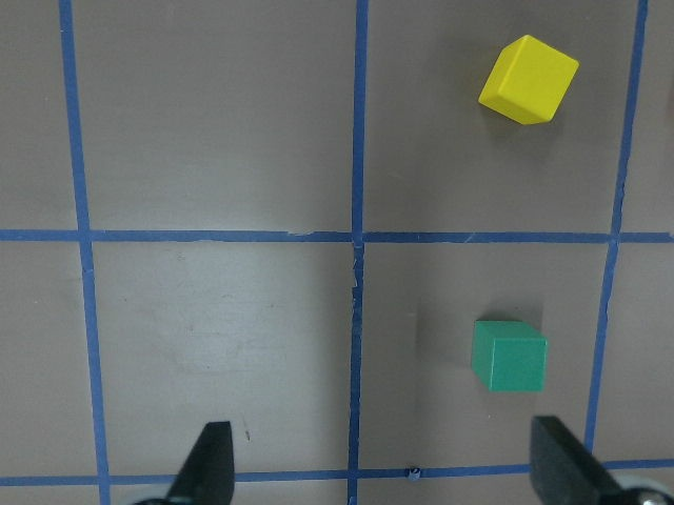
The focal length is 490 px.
Relative to the hand, does the green cube fall on the left or right? -> right
After a 20 inches push forward along its pointing axis, is the end effector still shy of the green cube? True or false? -> False
